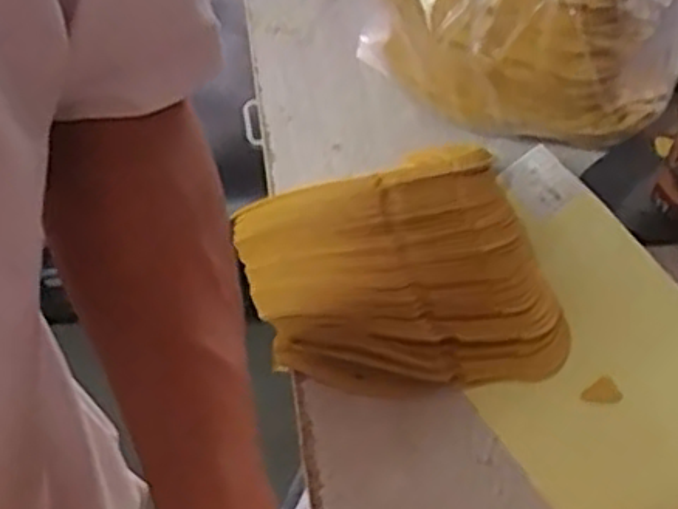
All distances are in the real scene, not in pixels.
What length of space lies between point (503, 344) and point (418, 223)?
11.9 cm

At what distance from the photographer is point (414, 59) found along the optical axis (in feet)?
2.803

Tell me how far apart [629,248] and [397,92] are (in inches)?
11.46

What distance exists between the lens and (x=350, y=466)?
2.179 ft

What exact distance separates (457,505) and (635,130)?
40.9 centimetres

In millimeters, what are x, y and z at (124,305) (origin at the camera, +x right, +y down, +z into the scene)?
(-93, 23, 387)

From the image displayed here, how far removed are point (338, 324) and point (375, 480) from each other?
12.6cm

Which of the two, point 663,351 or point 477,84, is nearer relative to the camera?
point 663,351

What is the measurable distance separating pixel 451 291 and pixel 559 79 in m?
0.230

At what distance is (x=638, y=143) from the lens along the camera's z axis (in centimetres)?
83.9

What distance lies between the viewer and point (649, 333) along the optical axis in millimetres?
719

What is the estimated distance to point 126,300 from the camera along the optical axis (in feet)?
1.269

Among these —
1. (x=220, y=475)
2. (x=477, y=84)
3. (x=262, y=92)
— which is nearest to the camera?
(x=220, y=475)

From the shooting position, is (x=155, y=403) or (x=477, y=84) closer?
(x=155, y=403)

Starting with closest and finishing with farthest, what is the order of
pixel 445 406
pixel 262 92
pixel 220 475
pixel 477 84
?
pixel 220 475 < pixel 445 406 < pixel 477 84 < pixel 262 92

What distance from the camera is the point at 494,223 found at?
0.721m

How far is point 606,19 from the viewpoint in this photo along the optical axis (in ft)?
2.495

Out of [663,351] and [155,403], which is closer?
[155,403]

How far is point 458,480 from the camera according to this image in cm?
65.4

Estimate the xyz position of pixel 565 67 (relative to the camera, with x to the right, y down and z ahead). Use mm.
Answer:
(196, -159, 779)

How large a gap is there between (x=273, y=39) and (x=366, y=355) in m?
0.407

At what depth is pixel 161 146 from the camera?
1.297 feet

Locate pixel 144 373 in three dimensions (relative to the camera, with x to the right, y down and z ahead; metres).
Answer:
(-0.084, 0.052, 0.383)
